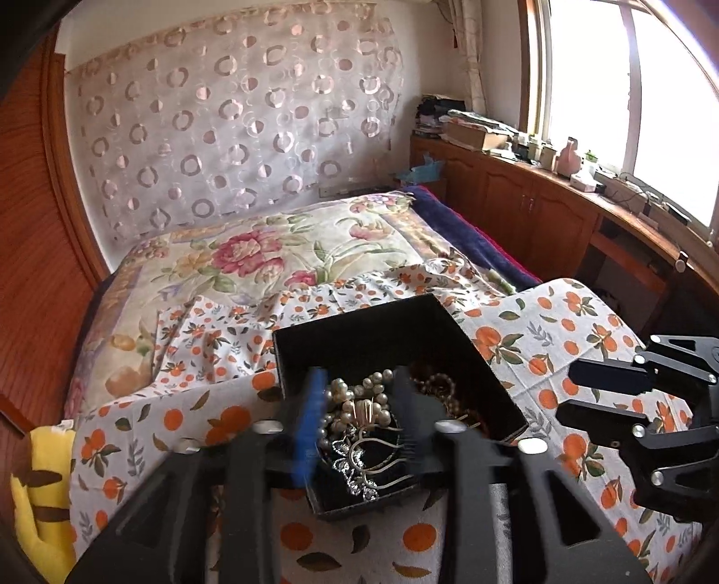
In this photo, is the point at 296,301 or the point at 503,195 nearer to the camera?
the point at 296,301

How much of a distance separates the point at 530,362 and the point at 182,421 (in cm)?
32.1

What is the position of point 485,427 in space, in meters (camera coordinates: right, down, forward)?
(0.086, 0.083, 0.162)

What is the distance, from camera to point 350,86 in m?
1.44

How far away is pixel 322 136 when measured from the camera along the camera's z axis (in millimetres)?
1632

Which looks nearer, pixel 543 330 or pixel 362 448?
pixel 362 448

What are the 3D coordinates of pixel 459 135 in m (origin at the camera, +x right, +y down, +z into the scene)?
(0.643, -1.082, 1.434)

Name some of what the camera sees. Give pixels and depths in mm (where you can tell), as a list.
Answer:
- cluttered wooden cabinet (539, 198): 1077 mm
- yellow plush (41, 494)
- black open box (360, 324): 205 mm
- floral quilt (252, 252): 917 mm

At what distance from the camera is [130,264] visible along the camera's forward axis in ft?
2.76

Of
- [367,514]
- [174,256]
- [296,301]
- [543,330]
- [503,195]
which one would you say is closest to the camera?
[367,514]

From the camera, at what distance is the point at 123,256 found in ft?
4.77

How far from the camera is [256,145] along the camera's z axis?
4.923 ft

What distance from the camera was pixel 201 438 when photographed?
6.99 inches

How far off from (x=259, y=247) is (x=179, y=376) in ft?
1.88

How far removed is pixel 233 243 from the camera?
976 millimetres

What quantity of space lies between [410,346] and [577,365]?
133 mm

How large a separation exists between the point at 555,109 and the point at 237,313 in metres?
2.12

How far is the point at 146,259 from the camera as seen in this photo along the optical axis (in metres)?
0.86
